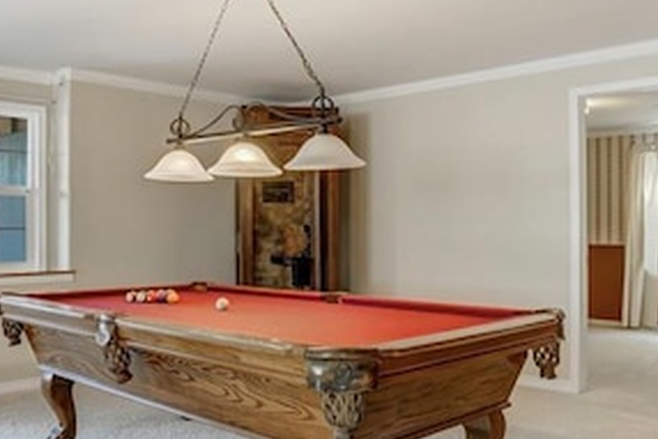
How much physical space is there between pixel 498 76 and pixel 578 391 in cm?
230

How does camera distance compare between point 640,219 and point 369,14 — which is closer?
point 369,14

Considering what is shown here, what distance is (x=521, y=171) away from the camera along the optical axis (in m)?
5.09

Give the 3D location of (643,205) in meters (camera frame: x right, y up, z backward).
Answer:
(3.53, 0.14, -8.10)

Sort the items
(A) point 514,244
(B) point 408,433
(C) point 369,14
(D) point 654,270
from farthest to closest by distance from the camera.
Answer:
(D) point 654,270, (A) point 514,244, (C) point 369,14, (B) point 408,433

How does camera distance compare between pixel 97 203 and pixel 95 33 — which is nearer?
pixel 95 33

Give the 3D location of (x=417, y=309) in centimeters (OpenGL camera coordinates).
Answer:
(40, -41, -319)

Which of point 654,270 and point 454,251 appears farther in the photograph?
point 654,270

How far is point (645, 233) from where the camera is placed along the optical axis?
8.11m

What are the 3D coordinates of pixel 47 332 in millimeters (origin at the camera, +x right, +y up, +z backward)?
(-1416, -568, -3442)

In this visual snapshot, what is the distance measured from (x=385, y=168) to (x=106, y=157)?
2.24 meters

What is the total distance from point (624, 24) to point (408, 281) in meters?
2.50

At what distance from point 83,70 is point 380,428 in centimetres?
389

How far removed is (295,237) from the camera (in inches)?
230

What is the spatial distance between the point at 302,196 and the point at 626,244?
14.2ft

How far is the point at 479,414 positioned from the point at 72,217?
11.6 ft

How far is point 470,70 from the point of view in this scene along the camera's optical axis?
5.23 m

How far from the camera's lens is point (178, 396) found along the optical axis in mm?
2796

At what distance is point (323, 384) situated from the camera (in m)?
2.01

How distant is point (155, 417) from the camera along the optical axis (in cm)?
403

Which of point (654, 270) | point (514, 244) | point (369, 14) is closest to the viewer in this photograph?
point (369, 14)

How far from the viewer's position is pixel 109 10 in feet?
12.2

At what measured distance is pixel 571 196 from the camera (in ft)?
15.8
